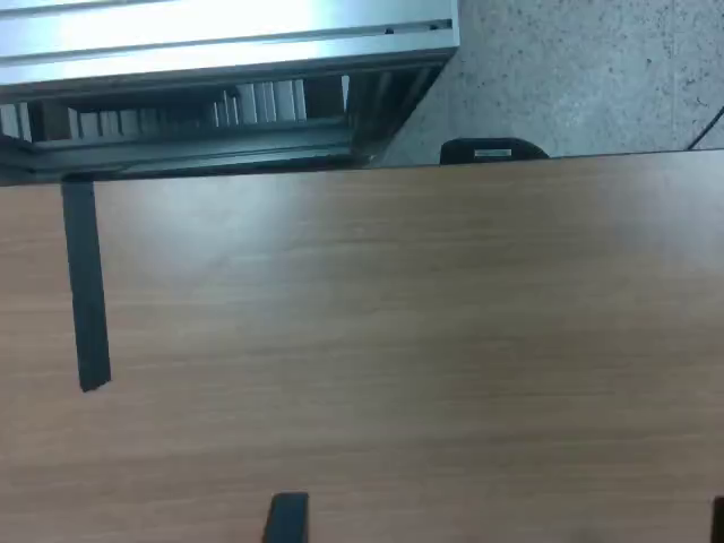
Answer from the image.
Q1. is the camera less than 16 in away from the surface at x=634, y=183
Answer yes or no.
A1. no

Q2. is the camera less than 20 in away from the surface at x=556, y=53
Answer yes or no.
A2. no

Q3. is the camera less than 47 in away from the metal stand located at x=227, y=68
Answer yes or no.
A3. yes

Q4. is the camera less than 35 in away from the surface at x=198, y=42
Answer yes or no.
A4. yes

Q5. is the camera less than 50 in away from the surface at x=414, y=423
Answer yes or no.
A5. yes

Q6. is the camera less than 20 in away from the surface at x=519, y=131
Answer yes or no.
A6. no

